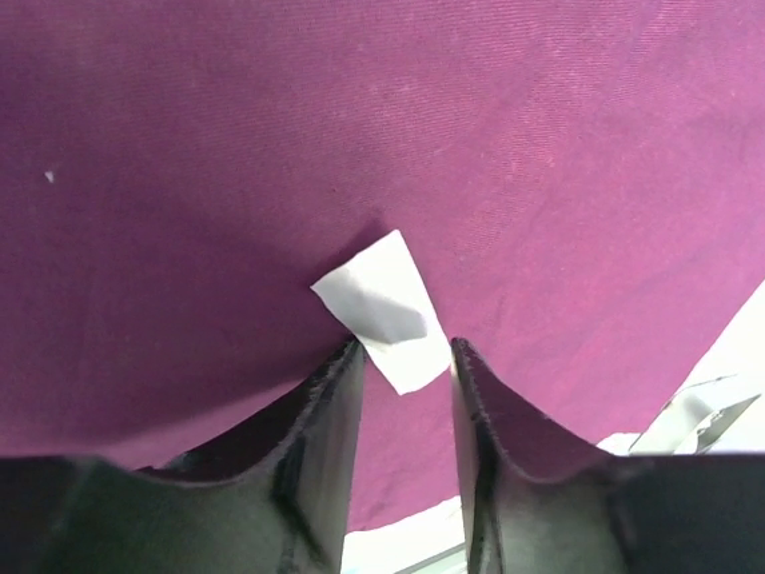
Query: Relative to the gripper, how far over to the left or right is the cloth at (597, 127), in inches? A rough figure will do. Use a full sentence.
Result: The TCP must translate sideways to align with the cloth at (597, 127), by 2 in to the right.
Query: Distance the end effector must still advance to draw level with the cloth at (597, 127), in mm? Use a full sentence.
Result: For the fingertips to be even with the cloth at (597, 127), the arm must advance 44 mm.
